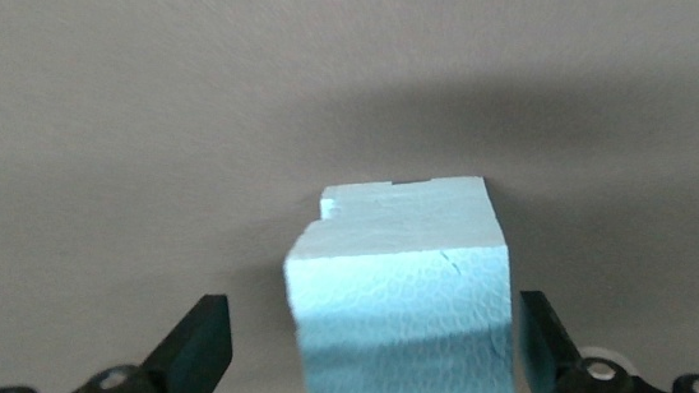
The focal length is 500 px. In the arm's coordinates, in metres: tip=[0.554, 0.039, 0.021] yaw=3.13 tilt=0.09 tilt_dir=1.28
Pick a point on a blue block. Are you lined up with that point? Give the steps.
Blue block: at (403, 317)
Where the gripper would land: (376, 325)
Error right in the image: about 0.012 m
Error up in the image: about 0.024 m
Image right, in the arm's axes = (cos(yaw), sin(yaw)) = (cos(3.13), sin(3.13)) = (-1.000, 0.012)
Image up, in the arm's axes = (-sin(yaw), cos(yaw)) = (-0.012, -1.000)
Move = error right * image right + error up * image up = 0.012 * (-1.000, 0.012) + 0.024 * (-0.012, -1.000) = (-0.012, -0.024) m
Target = tip + move = (0.554, 0.039) + (-0.012, -0.024) = (0.542, 0.015) m
Distance to move = sqrt((-0.012)^2 + (-0.024)^2) = 0.027 m
Lined up (within 0.02 m)? 0.027 >= 0.02, so no
